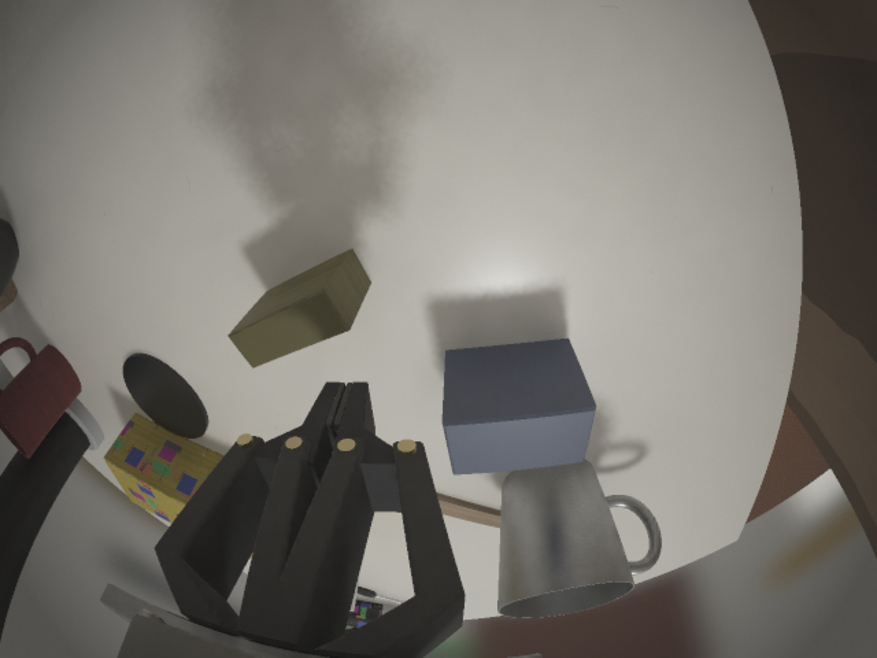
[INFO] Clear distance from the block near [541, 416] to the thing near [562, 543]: 0.058 meters
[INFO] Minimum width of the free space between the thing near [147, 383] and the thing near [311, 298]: 0.114 meters
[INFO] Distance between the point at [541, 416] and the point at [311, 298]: 0.099 meters
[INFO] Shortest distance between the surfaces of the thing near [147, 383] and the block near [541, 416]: 0.185 meters
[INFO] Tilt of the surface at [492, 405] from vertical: 0°
